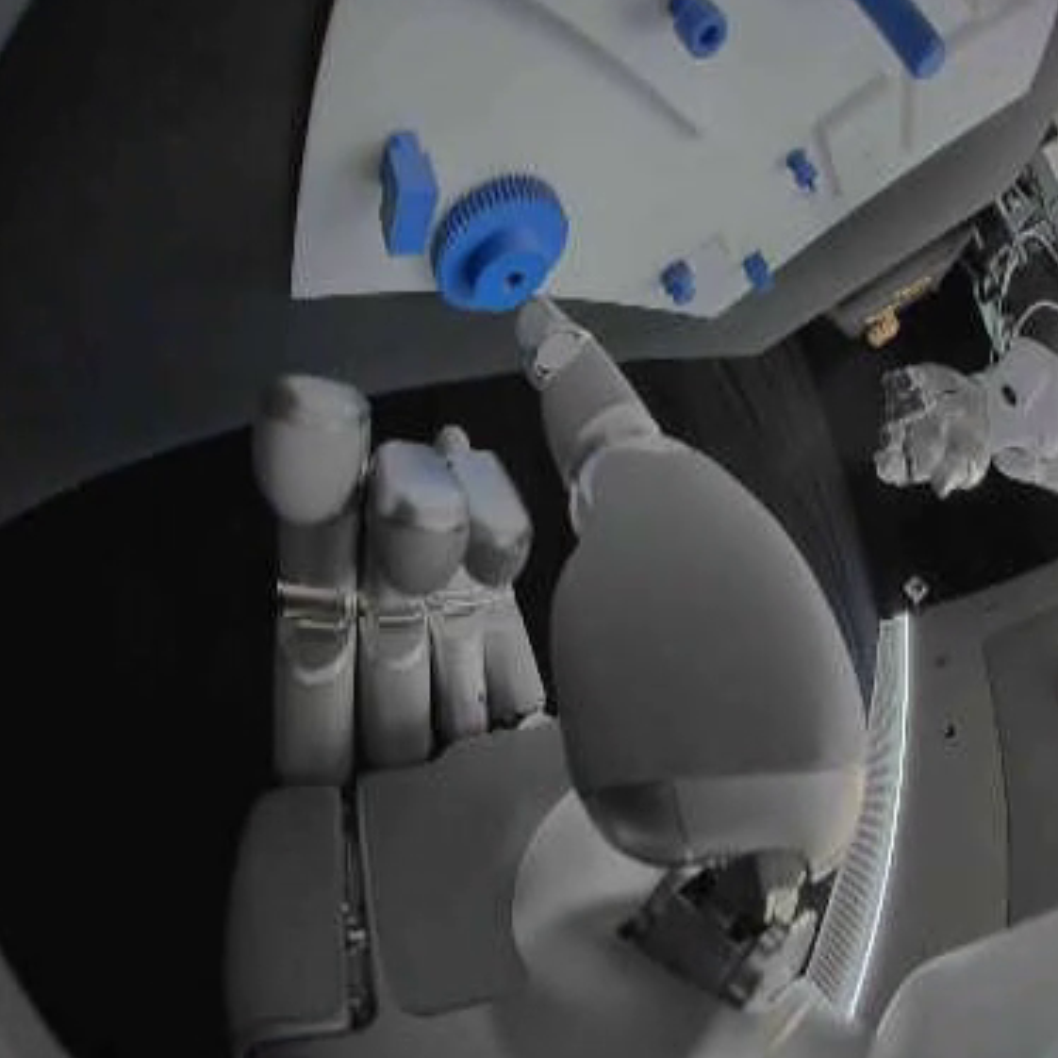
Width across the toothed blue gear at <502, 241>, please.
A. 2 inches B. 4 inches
A.

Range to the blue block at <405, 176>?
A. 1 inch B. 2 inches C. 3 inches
C.

